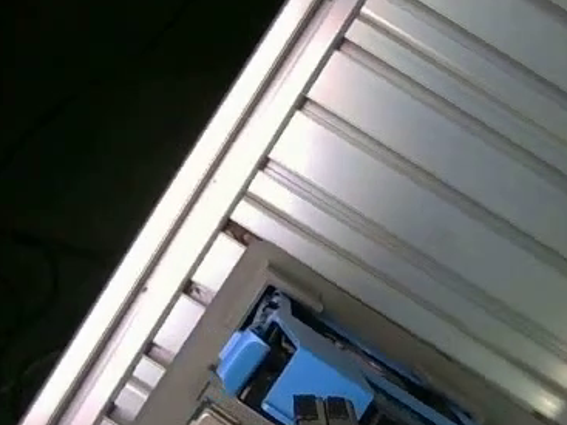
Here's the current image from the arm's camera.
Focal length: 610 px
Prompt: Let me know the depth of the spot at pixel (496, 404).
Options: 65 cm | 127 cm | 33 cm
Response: 33 cm

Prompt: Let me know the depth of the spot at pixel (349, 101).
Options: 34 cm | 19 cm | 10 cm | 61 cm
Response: 34 cm

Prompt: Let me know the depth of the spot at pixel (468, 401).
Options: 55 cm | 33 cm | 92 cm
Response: 33 cm

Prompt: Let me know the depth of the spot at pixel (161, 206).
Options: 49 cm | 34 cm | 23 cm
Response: 34 cm

